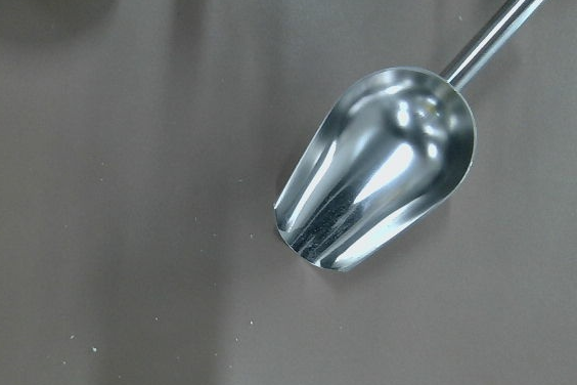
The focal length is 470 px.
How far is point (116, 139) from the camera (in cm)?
35.7
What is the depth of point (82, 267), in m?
0.353
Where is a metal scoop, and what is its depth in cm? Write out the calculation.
Pixel: (389, 152)
Edges: (367, 76), (471, 154)
Size in pixels = sqrt((471 - 367)**2 + (154 - 76)**2) = 130 px
Actual size ~ 8.3 cm
Depth = focal length * actual size / size in pixels = 470 * 8.3 / 130 = 30.0 cm
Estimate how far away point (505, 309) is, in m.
0.336
